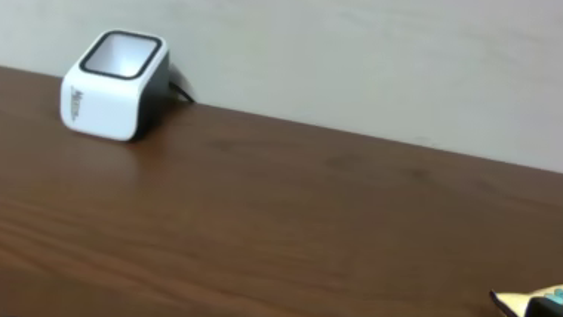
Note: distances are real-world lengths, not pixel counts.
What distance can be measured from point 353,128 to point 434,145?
107 mm

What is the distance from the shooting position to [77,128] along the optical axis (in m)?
0.513

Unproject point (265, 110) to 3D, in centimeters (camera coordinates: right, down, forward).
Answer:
(-2.1, -6.2, 63.2)

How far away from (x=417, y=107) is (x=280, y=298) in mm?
351

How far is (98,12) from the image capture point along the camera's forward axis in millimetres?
594

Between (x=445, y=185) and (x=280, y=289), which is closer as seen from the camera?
(x=280, y=289)

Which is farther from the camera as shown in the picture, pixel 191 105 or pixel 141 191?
pixel 191 105

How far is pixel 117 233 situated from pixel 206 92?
29.0cm

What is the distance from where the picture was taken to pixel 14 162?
0.447 metres

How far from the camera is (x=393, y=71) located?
1.933ft

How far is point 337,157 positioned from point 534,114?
9.81 inches

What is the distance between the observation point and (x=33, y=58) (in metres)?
0.634

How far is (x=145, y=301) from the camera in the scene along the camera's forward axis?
32.3 centimetres

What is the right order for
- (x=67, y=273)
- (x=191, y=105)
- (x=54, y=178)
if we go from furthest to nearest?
1. (x=191, y=105)
2. (x=54, y=178)
3. (x=67, y=273)

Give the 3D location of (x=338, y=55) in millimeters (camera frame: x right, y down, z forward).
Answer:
(69, -124, 588)

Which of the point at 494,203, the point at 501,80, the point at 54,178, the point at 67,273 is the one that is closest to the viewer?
the point at 67,273

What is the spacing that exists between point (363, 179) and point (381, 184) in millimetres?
19

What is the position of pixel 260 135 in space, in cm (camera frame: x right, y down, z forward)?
(-2.6, -2.7, 58.5)

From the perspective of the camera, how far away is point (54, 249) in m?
0.352

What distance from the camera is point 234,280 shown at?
1.165 feet

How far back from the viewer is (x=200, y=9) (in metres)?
0.579

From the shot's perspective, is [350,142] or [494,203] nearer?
[494,203]

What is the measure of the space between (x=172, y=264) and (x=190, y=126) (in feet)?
0.815
